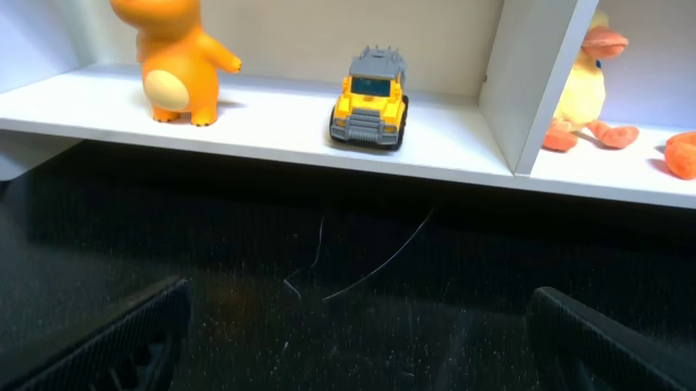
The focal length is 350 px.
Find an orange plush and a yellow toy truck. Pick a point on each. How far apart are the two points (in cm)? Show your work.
Orange plush: at (182, 54), depth ≈ 29.9 cm
Yellow toy truck: at (371, 109), depth ≈ 27.9 cm
Offset in the image plane ≈ 16.8 cm
Depth offset = 29.9 - 27.9 = 2.0 cm
Total distance = √(offset in the image plane² + depth offset²) = √(16.8² + 2.0²) = 16.9 cm
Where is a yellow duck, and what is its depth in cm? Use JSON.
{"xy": [579, 110], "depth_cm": 32.6}
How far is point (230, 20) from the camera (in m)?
0.437
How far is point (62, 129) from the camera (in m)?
0.326
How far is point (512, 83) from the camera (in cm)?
31.6
